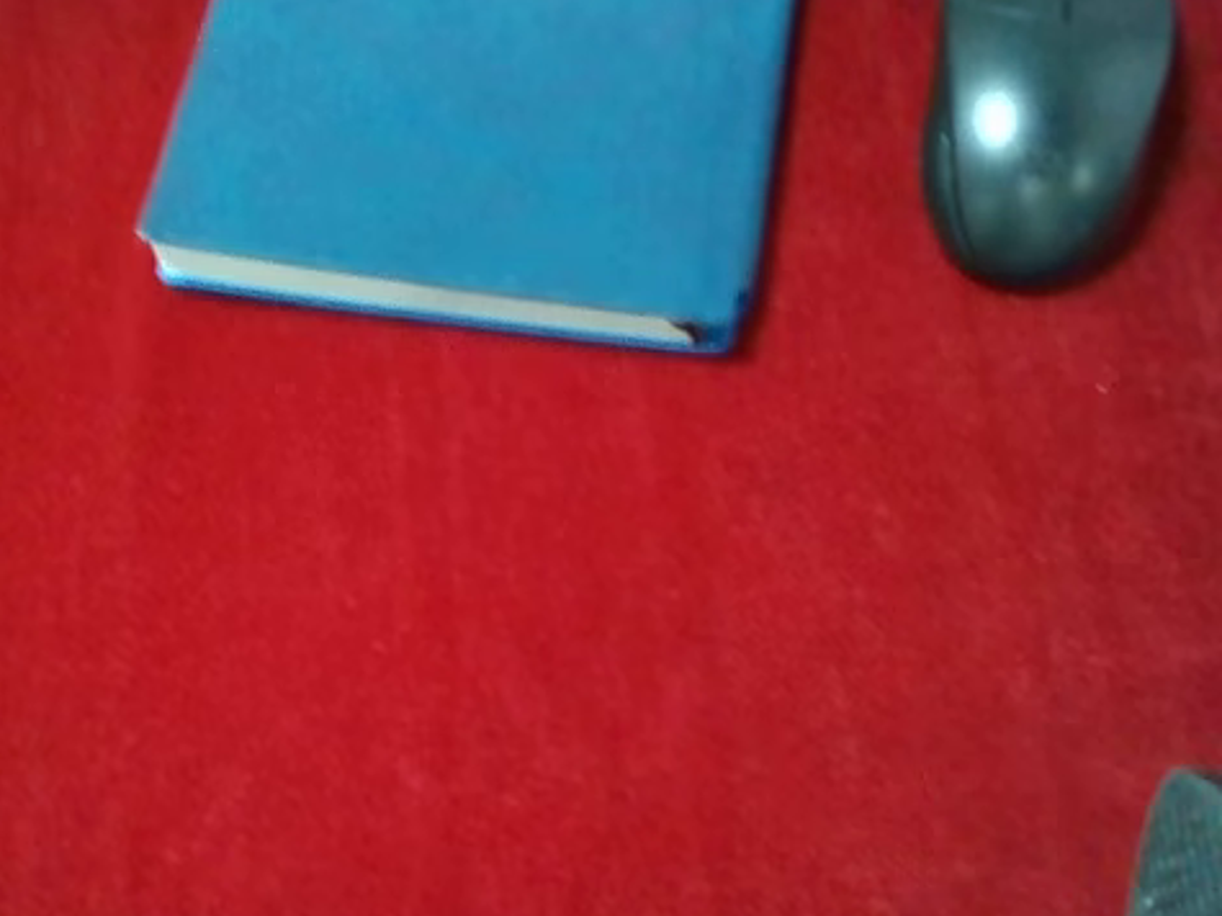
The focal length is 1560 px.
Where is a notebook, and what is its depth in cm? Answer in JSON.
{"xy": [464, 111], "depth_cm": 41.3}
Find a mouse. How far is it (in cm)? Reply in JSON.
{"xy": [1058, 3], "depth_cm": 39.0}
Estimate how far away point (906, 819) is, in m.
0.35
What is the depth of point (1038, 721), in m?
0.35
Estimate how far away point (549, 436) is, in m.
0.39
